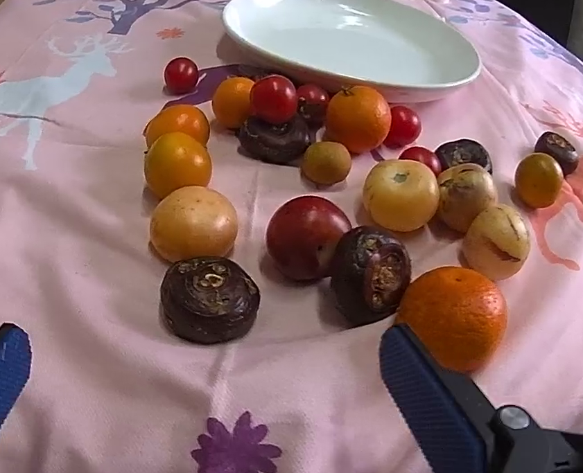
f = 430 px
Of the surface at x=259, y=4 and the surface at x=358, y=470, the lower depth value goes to the surface at x=358, y=470.
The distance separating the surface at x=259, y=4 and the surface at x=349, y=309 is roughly 37 centimeters.
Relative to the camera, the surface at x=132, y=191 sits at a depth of 24 centimeters.
